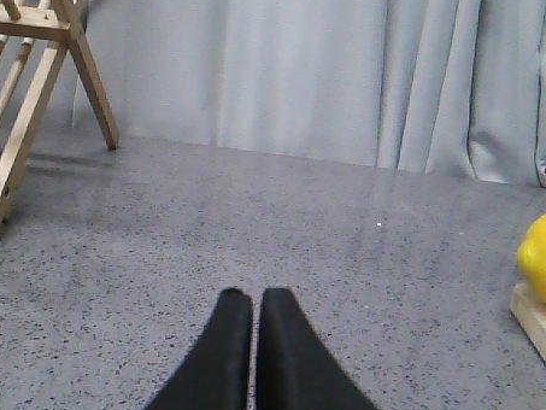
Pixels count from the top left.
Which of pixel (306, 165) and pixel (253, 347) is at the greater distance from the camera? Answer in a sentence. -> Pixel (306, 165), it's more distant.
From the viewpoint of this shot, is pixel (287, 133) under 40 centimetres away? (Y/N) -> N
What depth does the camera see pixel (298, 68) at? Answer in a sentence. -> Its depth is about 69.6 centimetres.
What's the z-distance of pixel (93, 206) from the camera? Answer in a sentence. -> I'd estimate 49.2 centimetres.
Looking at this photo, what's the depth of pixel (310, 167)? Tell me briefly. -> Maybe 68.3 centimetres.
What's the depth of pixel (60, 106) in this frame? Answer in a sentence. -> It's 71.1 centimetres away.
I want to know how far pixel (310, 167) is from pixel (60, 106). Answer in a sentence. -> It's about 31.1 centimetres.
